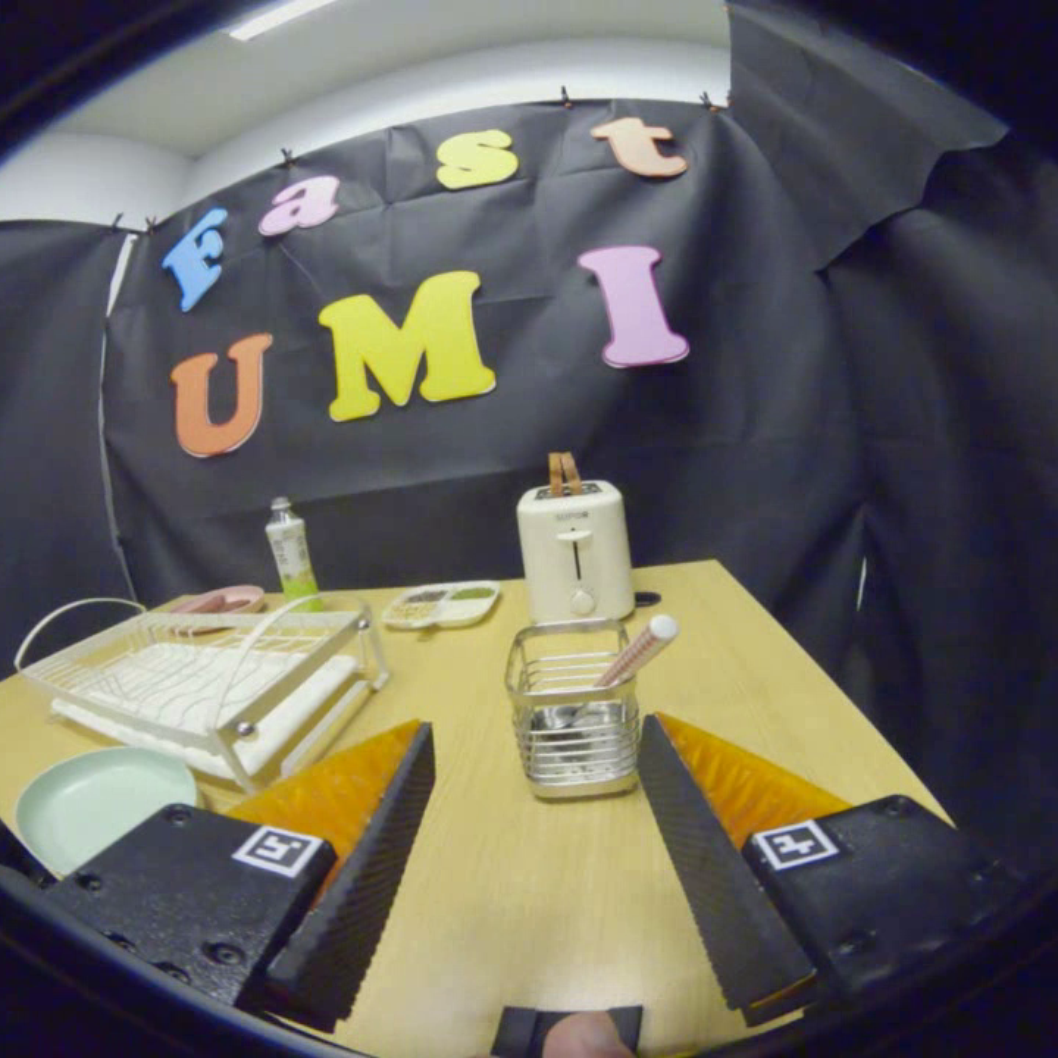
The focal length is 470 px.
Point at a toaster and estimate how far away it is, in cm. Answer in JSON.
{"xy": [576, 550], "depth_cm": 50.3}
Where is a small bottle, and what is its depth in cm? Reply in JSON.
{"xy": [290, 550], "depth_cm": 64.6}
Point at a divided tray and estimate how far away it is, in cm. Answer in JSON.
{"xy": [443, 603], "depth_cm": 67.2}
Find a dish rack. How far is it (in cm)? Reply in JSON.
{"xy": [207, 684], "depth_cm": 40.0}
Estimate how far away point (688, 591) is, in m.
0.630
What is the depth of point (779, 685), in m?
0.338
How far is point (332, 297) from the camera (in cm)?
79.7
